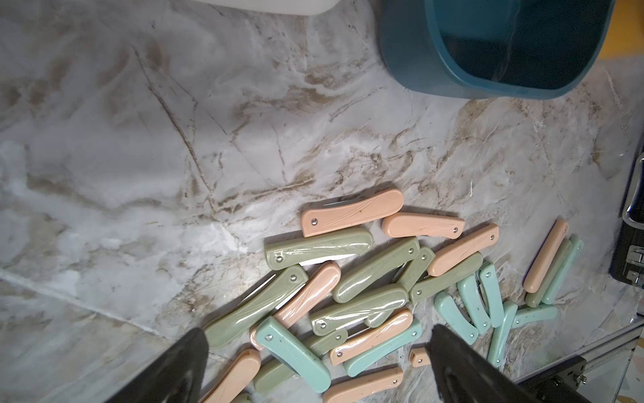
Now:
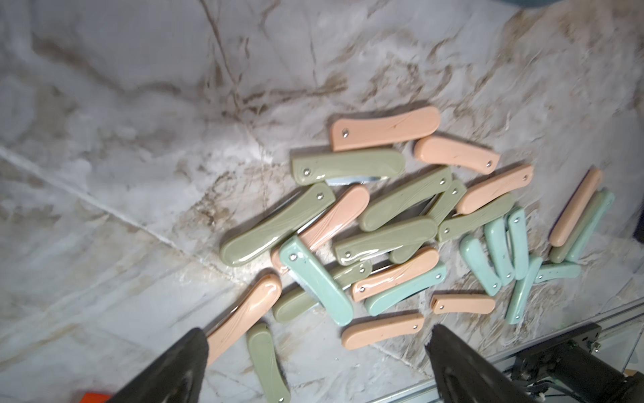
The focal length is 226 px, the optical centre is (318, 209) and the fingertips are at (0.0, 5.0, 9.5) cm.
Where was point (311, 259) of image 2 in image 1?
[286, 336]
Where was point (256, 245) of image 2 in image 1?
[234, 327]
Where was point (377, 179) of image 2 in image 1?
[347, 256]
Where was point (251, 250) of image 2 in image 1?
[230, 332]
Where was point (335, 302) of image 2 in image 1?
[312, 373]
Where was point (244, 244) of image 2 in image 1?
[223, 327]
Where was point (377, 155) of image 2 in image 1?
[345, 237]
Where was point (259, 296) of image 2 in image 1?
[240, 370]
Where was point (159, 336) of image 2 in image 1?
out of view
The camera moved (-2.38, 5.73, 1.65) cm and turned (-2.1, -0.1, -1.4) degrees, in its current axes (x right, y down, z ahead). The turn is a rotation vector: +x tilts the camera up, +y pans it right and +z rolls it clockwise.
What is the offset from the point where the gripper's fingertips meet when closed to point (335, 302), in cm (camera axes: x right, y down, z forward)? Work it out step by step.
In image 1: (312, 373)
Lens distortion: small, but non-square pixels can throw off triangulation
Estimated depth ~ 19.7 cm
Right of the camera ~ 1.6 cm
Down from the camera ~ 7.6 cm
Offset = (right, down, depth) - fingertips = (1.6, 7.6, 19.7) - (0.0, 5.0, 9.5) = (1.6, 2.6, 10.2) cm
Would the fingertips close on that exact spot? no
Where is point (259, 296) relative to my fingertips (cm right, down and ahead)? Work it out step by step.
In image 1: (240, 370)
Lens distortion: small, but non-square pixels can throw off triangulation
Estimated depth ~ 18.5 cm
Right of the camera ~ -4.8 cm
Down from the camera ~ 6.7 cm
Offset = (right, down, depth) - fingertips = (-4.8, 6.7, 18.5) - (0.0, 5.0, 9.5) = (-4.8, 1.7, 9.0) cm
Would the fingertips close on that exact spot? no
